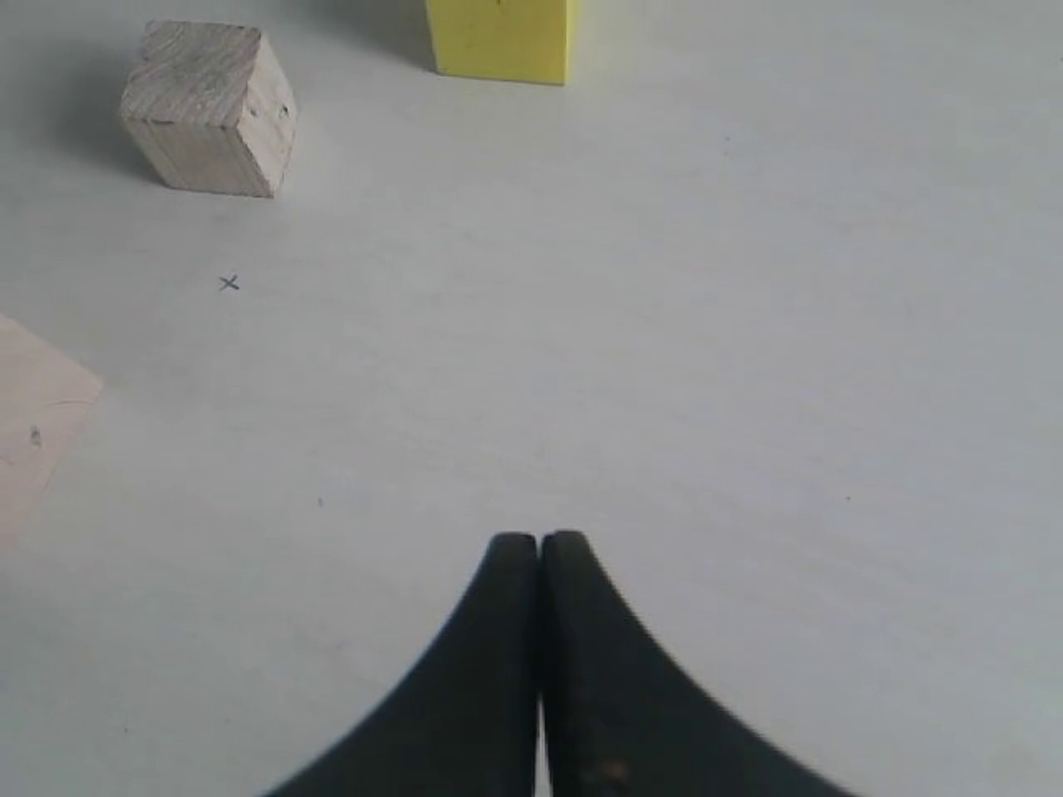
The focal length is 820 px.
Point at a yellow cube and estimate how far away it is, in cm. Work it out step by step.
Pixel: (504, 40)
Edges: (434, 42), (570, 42)
Size in the image = 570 - 434 = 136 px
True size ~ 6.1 cm
Distance = focal length * true size / size in the image = 820 * 6.1 / 136 = 36.8 cm
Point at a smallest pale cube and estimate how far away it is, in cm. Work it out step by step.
Pixel: (208, 103)
Edges: (121, 98), (296, 116)
Size in the image = sqrt((296 - 121)**2 + (116 - 98)**2) = 176 px
True size ~ 7.1 cm
Distance = focal length * true size / size in the image = 820 * 7.1 / 176 = 33.1 cm
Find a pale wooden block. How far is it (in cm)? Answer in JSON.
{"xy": [50, 394], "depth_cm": 31.0}
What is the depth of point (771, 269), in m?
0.346
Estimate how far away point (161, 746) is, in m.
0.285
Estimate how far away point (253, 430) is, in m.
0.326
